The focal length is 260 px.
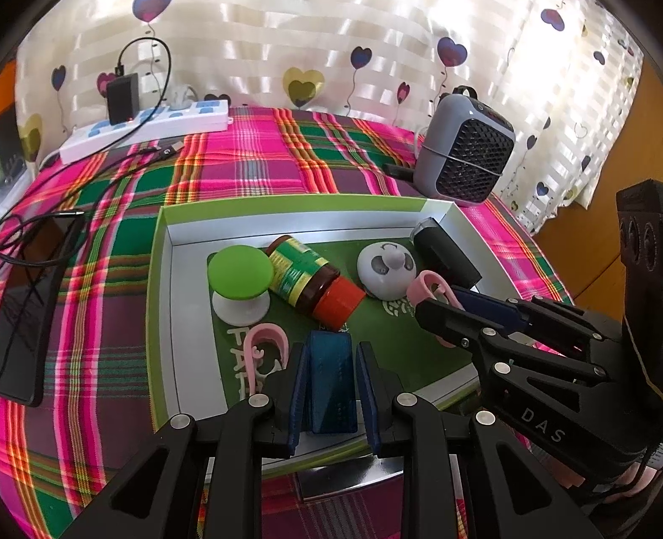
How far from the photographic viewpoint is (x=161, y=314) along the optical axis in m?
0.11

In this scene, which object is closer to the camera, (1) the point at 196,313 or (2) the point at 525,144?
(1) the point at 196,313

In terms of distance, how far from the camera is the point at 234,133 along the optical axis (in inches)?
11.05

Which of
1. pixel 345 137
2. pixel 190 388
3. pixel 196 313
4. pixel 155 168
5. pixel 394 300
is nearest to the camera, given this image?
pixel 190 388

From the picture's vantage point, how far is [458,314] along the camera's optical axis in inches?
4.70

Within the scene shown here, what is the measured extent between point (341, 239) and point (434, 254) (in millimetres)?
73

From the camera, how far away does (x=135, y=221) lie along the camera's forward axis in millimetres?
158

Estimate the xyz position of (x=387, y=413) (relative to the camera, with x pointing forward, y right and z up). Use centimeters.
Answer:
(7.0, 1.8, -4.4)

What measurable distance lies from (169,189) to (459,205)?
1.057 feet

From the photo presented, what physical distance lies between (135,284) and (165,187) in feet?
0.34

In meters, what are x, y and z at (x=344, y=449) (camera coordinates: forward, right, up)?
(0.087, 0.006, -0.073)

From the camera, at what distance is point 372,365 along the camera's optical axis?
9.5 centimetres

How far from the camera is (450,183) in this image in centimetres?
25.4

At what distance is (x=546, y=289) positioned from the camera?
25.3 centimetres

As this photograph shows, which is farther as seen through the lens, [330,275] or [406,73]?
[406,73]

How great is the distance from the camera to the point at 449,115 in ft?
0.68

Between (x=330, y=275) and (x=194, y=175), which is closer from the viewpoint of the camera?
(x=330, y=275)

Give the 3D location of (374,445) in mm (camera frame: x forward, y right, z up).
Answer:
(63, 13, -51)

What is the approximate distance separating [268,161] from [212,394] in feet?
0.72

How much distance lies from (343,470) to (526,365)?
0.09 meters

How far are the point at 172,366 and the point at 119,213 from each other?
14.6 centimetres

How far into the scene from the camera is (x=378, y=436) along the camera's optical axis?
0.210ft

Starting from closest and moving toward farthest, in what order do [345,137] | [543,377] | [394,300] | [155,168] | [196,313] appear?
[543,377], [196,313], [394,300], [155,168], [345,137]
